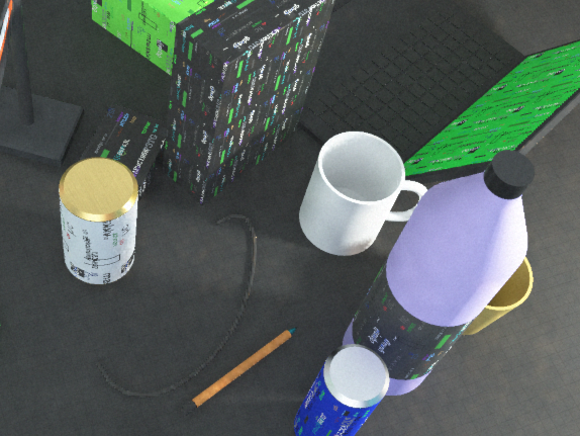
Q1. Give me the depth of the mug @ (358, 179). Report lengths in mm. Digits only.
A1. 903

Q2. please estimate depth for the pen @ (236, 372)
Report lengths in mm. Digits only.
A2. 783

Q3. What's the distance to the laptop @ (447, 79) from the camera position, in mm? Digits only.
A3. 1023

Q4. Range to the spot at pixel (430, 299), in mm? Digits only.
A4. 651

